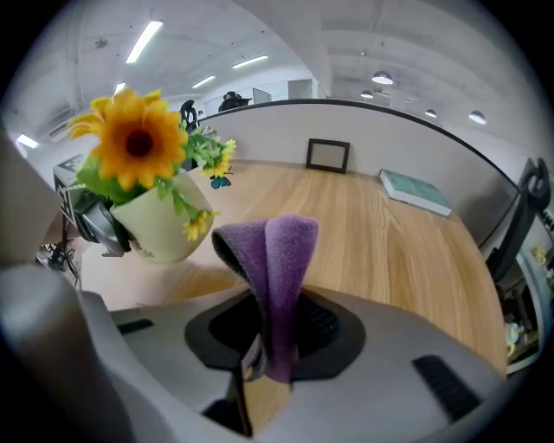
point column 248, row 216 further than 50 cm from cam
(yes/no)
no

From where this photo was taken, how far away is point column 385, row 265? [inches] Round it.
7 in

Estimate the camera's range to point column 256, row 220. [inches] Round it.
11 in

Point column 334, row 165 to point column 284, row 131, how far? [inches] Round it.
10 in

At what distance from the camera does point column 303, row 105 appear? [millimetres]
383 mm

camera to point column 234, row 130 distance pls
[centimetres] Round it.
55 cm

